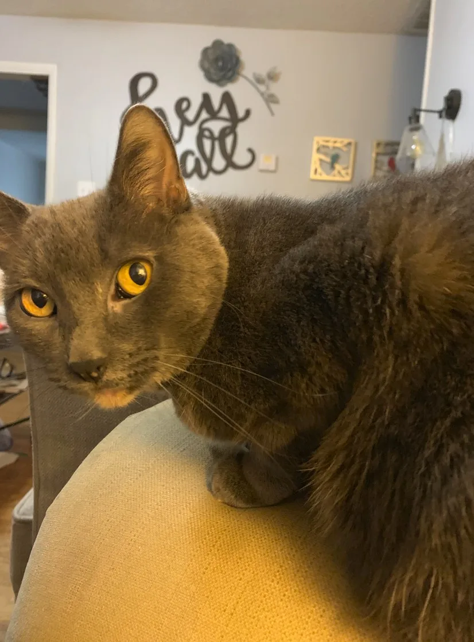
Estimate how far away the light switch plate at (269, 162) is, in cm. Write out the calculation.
Endpoints: (258, 163), (277, 163)
True size: about 12.7 cm
Apparent size = 277 - 258 = 19 px
Focal length: about 480 px
Distance = focal length * true size / apparent size = 480 * 12.7 / 19 = 320.8 cm
